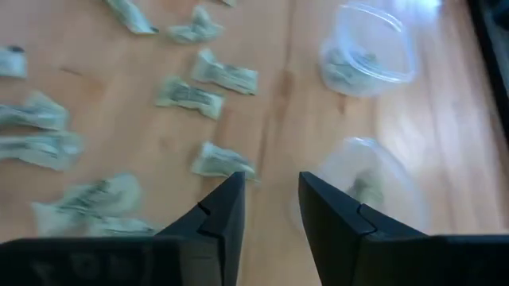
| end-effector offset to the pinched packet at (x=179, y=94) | left by 6.9 cm, up by 1.8 cm, forward by 11.0 cm |
